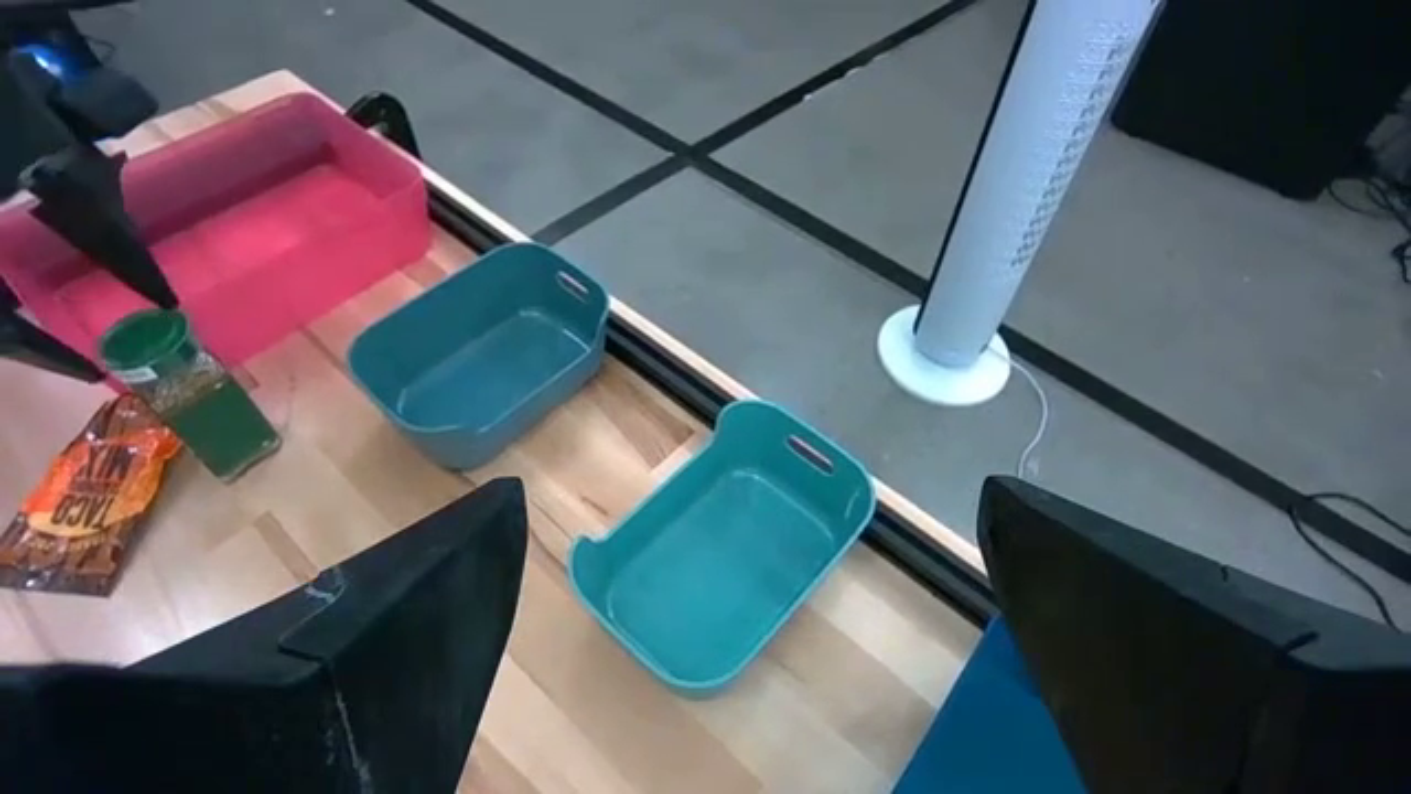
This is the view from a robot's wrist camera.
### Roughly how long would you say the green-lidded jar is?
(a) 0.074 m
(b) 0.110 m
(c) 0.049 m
(b) 0.110 m

